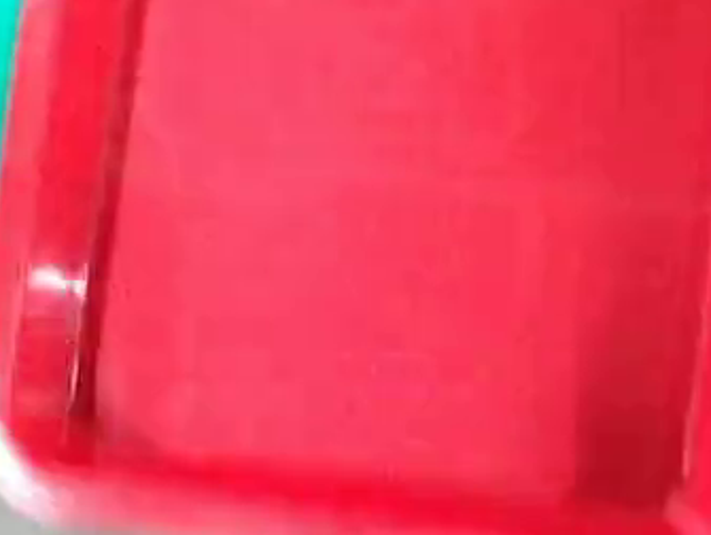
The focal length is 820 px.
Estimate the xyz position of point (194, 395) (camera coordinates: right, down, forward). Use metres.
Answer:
(-0.057, 0.045, 0.286)

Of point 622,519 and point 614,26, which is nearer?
point 622,519

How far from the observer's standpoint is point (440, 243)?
0.288 meters

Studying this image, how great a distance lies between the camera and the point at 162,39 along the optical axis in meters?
0.305

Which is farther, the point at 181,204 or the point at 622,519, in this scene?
the point at 181,204

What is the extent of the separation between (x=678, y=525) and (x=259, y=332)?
0.507 ft

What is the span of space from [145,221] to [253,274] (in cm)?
4.4

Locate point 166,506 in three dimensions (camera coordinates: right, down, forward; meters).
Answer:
(-0.062, 0.078, 0.260)

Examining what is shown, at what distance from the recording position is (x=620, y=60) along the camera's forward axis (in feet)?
0.962

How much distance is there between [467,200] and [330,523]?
11.9 cm

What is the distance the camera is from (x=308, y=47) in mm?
301

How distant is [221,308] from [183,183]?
0.047 metres

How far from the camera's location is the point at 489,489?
275 millimetres

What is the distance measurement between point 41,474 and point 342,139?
153 mm

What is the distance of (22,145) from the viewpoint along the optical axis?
0.896 feet

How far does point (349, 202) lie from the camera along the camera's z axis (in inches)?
11.51

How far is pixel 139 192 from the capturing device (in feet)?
0.977

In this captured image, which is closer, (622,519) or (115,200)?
(622,519)

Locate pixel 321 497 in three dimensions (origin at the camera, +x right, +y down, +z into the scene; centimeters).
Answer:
(-1.2, 7.8, 27.2)

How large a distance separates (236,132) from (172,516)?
0.135 meters

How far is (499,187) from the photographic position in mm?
290
